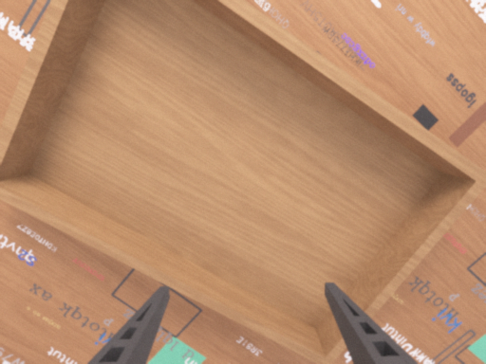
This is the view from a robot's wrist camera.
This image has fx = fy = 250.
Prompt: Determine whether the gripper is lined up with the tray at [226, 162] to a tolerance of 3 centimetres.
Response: no

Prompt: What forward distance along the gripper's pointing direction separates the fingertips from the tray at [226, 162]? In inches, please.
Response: 2.4 inches

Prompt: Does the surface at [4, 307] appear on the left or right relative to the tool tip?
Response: left

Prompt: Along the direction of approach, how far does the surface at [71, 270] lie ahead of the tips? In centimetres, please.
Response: 6.5 centimetres

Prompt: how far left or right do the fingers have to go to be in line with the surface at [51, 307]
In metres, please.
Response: left: 0.159 metres

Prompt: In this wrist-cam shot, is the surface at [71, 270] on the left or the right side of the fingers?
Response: left

